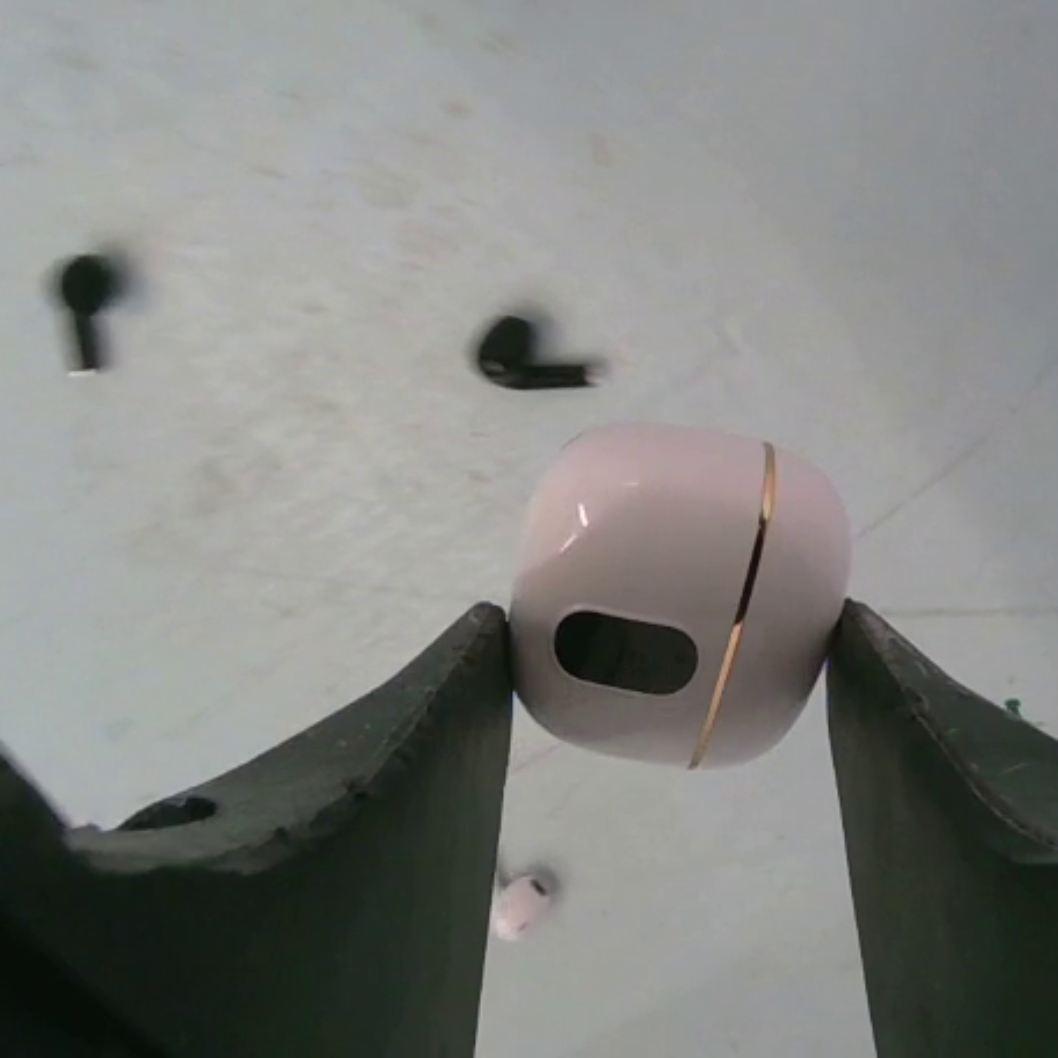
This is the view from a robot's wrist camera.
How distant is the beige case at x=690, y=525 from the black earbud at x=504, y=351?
about 14.3 cm
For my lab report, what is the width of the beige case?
about 4.2 cm
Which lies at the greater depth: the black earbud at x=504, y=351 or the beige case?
the black earbud
